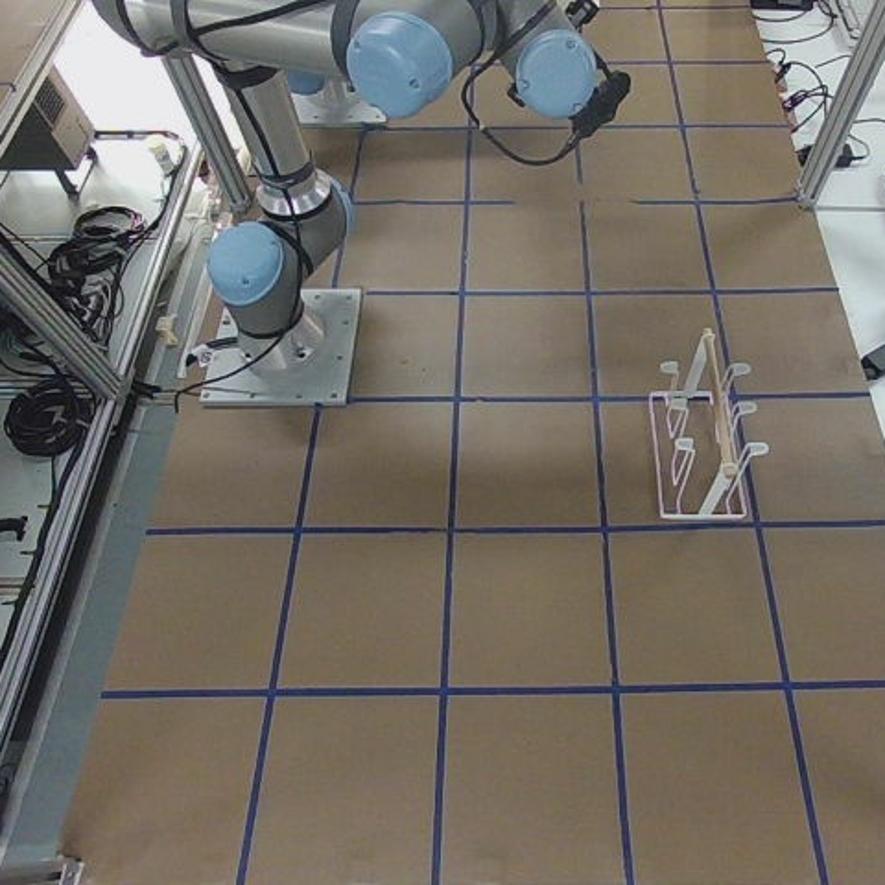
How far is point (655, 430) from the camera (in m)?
1.144
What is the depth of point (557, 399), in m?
1.182
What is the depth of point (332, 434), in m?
1.150
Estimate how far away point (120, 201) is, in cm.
235.1
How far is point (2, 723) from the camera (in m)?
1.548
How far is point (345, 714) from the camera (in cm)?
93.2
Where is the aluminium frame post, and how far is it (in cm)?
(873, 50), 112.5 cm
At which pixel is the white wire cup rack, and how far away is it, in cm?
(699, 461), 111.6 cm
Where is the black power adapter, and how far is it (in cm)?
(880, 360), 128.2 cm
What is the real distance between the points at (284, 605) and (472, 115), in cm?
115.5
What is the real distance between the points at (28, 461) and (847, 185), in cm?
221.1
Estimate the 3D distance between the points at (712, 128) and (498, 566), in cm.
112.4
